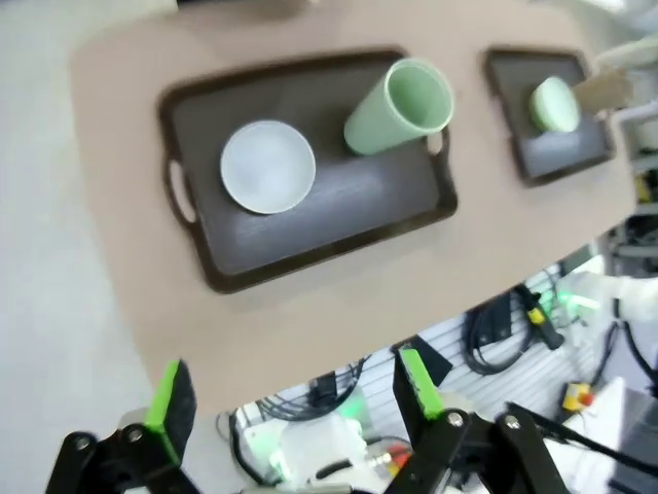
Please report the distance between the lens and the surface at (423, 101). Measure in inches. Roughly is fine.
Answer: Relative to the camera, the surface at (423, 101) sits at a depth of 17 inches.
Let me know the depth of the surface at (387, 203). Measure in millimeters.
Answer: From the viewpoint of this photo, the surface at (387, 203) is 545 millimeters away.
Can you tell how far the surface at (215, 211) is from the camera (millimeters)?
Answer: In this image, the depth of the surface at (215, 211) is roughly 479 millimeters.
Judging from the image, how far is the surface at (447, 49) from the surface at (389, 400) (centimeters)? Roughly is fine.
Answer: In the real scene, the surface at (447, 49) and the surface at (389, 400) are separated by 69 centimeters, point to point.
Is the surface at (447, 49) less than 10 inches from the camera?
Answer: no
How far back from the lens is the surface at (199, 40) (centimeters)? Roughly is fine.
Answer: In this image, the depth of the surface at (199, 40) is roughly 47 centimeters.
